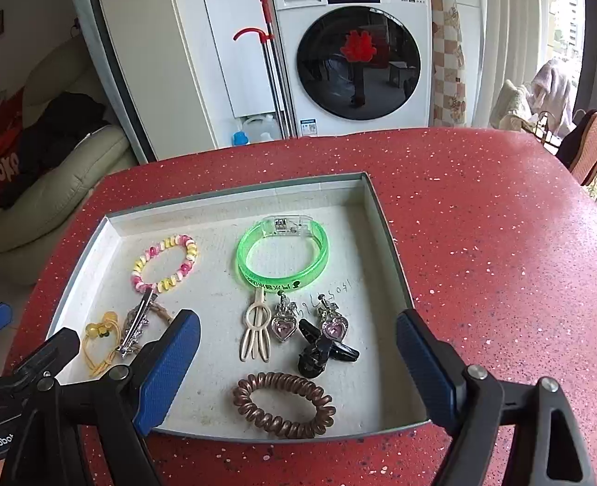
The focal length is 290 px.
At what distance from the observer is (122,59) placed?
26.55 inches

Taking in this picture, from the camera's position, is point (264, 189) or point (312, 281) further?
point (264, 189)

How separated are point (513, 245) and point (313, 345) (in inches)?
8.07

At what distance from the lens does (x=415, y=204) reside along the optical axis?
267mm

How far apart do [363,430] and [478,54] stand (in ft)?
4.951

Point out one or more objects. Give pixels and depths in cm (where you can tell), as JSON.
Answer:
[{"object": "white washing machine", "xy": [358, 60], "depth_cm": 93.6}, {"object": "black hair clip", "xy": [323, 351], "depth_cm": 16.3}, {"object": "green bangle", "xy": [284, 253]}, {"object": "brown coil hair tie", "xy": [284, 405]}, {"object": "cream hair clip", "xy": [256, 335], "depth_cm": 19.2}]

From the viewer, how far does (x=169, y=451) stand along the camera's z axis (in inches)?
5.56

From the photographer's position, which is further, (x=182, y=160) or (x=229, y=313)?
(x=182, y=160)

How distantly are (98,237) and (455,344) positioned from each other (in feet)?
1.159

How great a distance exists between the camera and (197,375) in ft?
0.583

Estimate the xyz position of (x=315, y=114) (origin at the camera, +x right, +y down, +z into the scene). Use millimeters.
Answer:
(73, -542, 1124)

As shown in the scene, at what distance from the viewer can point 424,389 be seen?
0.078m

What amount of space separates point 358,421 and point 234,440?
2.87 inches

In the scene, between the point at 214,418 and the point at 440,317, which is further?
the point at 440,317

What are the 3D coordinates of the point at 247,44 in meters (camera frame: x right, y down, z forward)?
(-0.201, -0.787, 0.928)

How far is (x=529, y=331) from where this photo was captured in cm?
15.7

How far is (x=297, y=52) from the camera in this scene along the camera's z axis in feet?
3.029

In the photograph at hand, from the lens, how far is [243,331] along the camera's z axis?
7.78 inches
